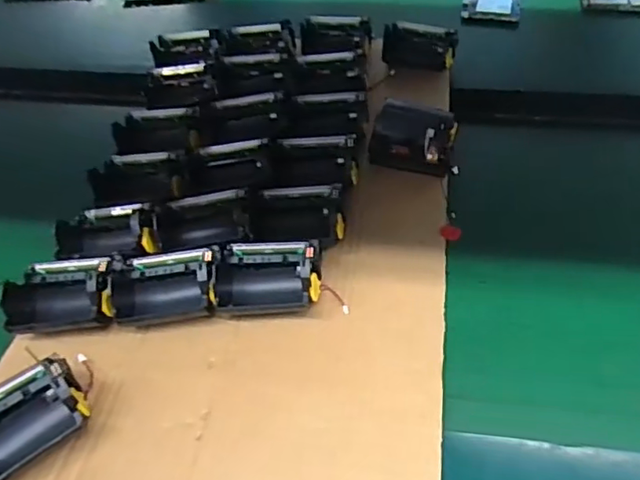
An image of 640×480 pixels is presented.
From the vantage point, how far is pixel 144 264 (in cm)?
42.9

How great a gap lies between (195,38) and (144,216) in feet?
0.87

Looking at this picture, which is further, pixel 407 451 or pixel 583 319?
pixel 583 319

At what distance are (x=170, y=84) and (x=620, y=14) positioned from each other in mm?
503

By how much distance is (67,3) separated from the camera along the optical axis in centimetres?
72.8

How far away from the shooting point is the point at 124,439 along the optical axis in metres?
0.37

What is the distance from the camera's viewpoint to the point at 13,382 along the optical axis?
37.3 centimetres

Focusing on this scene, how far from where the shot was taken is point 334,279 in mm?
427

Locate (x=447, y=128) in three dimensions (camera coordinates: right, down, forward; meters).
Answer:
(0.106, -0.093, 0.461)

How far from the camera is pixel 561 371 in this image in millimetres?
372

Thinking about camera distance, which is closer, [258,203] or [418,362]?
[418,362]

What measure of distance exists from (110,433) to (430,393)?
7.86 inches

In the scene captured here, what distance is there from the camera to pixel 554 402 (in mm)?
360

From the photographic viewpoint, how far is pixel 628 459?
12.76 inches

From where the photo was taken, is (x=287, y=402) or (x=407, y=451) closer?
(x=407, y=451)

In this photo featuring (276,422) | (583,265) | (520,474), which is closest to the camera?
(520,474)

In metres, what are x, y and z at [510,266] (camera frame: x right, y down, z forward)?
(0.146, 0.020, 0.427)

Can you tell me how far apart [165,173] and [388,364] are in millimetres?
236

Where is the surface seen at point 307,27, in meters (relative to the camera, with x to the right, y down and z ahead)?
(-0.012, -0.215, 0.568)

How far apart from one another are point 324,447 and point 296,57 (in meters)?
0.36

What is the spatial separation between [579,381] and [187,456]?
0.25 metres

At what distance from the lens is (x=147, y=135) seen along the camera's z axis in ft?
1.73

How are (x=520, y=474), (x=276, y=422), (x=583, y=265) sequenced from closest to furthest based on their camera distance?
1. (x=520, y=474)
2. (x=276, y=422)
3. (x=583, y=265)
